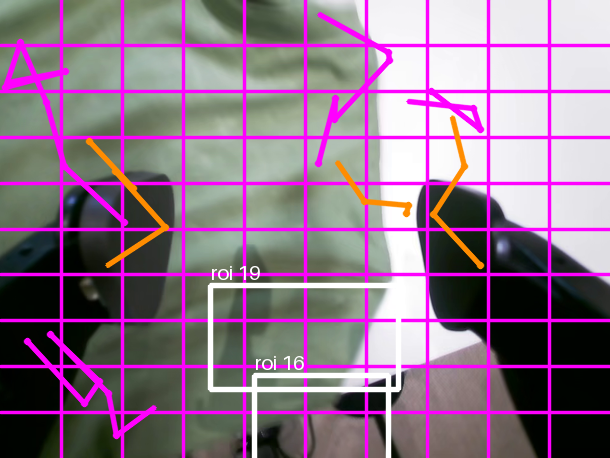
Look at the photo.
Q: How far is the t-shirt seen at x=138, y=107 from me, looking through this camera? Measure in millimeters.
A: 214
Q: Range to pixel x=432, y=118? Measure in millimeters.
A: 220
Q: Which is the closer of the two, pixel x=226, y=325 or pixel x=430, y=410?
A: pixel x=226, y=325
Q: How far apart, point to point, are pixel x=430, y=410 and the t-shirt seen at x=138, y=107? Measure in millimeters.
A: 991
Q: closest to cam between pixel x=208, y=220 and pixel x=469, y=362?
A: pixel x=208, y=220
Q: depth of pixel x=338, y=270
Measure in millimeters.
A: 212
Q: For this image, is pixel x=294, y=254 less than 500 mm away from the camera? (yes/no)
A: Yes
